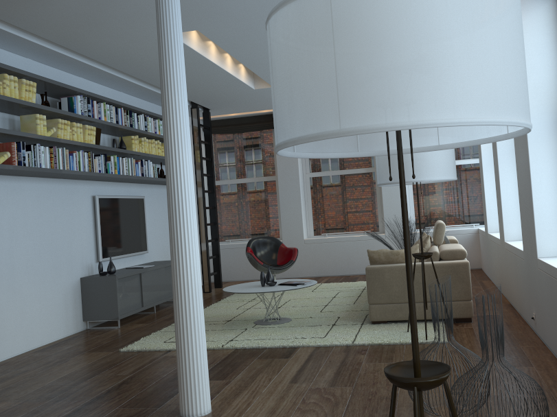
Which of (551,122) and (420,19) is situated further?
(551,122)

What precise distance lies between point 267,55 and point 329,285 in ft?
12.6

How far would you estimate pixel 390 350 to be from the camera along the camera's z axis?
4.96m

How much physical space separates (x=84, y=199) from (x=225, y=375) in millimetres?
3573

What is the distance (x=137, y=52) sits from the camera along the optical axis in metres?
6.48

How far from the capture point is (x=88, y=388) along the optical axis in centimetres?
456

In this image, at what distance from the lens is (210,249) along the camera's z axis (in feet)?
36.7

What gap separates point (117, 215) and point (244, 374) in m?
3.98

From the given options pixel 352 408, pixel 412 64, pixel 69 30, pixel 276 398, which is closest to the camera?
pixel 412 64

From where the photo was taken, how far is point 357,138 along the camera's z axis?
6.66ft

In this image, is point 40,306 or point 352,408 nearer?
point 352,408

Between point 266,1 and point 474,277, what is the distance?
18.6 feet

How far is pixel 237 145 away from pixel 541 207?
7.31 meters

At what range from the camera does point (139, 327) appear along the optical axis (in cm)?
701

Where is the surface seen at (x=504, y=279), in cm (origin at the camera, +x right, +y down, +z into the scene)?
(264, 83, 706)

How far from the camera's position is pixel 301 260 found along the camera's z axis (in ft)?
35.4

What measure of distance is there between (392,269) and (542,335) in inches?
61.5

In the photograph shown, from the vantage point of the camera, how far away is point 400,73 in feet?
4.43

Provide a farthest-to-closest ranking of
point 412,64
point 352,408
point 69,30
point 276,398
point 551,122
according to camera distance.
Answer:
point 69,30 → point 551,122 → point 276,398 → point 352,408 → point 412,64

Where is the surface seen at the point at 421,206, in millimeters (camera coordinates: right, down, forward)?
(2503, -30, 10599)

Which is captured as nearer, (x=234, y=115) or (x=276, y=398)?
(x=276, y=398)

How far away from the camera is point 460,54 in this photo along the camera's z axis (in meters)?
1.36

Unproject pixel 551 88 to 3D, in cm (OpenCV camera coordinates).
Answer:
(217, -95, 475)
